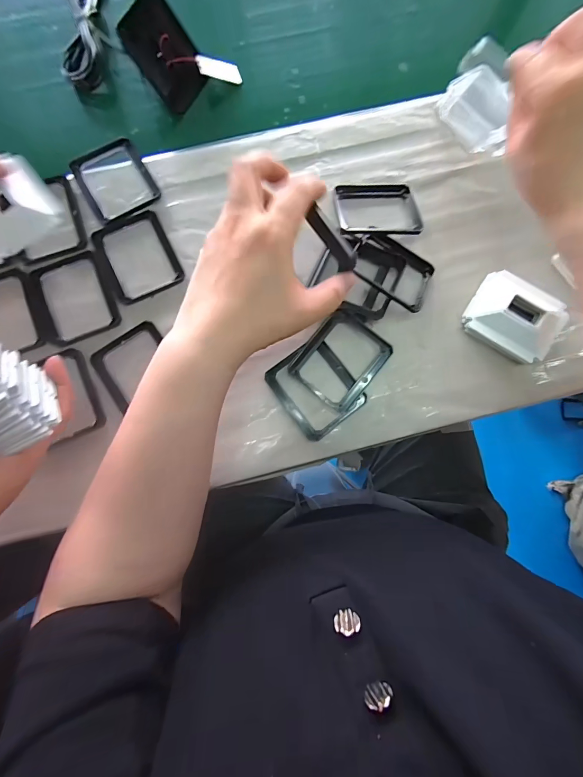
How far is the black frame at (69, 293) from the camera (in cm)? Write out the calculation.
Edges: (57, 260), (89, 338)
True size ≈ 8.0 cm
Size in pixels = √((89 - 57)² + (338 - 260)²) = 84 px
Focal length ≈ 340 px
Depth = focal length × true size / size in pixels = 340 × 8.0 / 84 = 32.4 cm
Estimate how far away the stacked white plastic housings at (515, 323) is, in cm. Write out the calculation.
Edges: (474, 294), (554, 342)
True size ≈ 8.7 cm
Size in pixels = √((554 - 474)² + (342 - 294)²) = 93 px
Depth = focal length × true size / size in pixels = 340 × 8.7 / 93 = 31.8 cm
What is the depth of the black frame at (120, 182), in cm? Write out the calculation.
Edges: (99, 148), (132, 214)
True size ≈ 7.5 cm
Size in pixels = √((132 - 99)² + (214 - 148)²) = 74 px
Depth = focal length × true size / size in pixels = 340 × 7.5 / 74 = 34.5 cm
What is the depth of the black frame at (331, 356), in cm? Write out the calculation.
Edges: (370, 328), (314, 396)
True size ≈ 8.2 cm
Size in pixels = √((370 - 314)² + (396 - 328)²) = 88 px
Depth = focal length × true size / size in pixels = 340 × 8.2 / 88 = 31.7 cm
